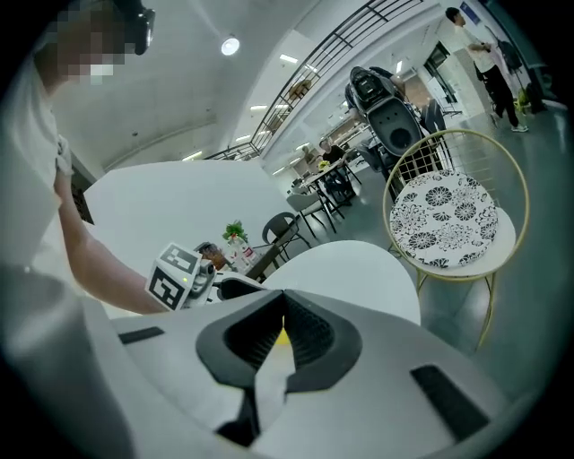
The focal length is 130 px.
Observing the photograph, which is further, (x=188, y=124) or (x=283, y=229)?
(x=188, y=124)

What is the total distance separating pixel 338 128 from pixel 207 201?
13.709 ft

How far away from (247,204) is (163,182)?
1825mm

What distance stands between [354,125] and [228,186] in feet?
12.890

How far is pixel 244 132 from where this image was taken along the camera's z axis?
526.8cm

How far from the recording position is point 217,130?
478.7 centimetres

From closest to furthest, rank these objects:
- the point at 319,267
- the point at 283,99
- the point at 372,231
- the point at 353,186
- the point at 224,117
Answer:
the point at 319,267 < the point at 372,231 < the point at 353,186 < the point at 283,99 < the point at 224,117

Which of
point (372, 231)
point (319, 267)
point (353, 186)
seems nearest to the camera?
point (319, 267)

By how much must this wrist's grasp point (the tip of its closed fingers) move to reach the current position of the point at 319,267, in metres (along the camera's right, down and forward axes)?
(0.105, 0.070, 0.275)

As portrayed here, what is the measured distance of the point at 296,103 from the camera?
3.379 m

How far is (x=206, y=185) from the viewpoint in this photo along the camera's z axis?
2.572 metres

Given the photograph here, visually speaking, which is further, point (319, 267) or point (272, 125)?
point (272, 125)

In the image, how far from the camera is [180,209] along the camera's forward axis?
2.176 m

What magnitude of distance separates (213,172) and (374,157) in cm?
303.2

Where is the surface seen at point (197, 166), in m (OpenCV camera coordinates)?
(-1.954, -1.315, 2.554)

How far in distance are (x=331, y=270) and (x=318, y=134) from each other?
4791 millimetres

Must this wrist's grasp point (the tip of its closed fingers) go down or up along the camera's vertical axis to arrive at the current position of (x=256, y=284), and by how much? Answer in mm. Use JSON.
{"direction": "down", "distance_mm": 67}

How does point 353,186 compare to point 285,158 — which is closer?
point 353,186

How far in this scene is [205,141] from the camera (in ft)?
16.050

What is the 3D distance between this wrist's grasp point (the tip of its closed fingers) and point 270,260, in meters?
0.797

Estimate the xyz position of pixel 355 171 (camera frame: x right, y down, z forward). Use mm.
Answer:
(2146, -1672, 3773)

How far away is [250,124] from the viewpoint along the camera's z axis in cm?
494.9

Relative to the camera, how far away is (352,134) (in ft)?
10.935

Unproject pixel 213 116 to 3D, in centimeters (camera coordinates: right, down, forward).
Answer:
(-293.1, -441.6, 424.2)

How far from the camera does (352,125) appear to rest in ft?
10.822

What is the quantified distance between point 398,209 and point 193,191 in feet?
10.129

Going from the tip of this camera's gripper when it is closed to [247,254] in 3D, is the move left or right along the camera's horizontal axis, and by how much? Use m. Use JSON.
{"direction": "left", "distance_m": 0.262}
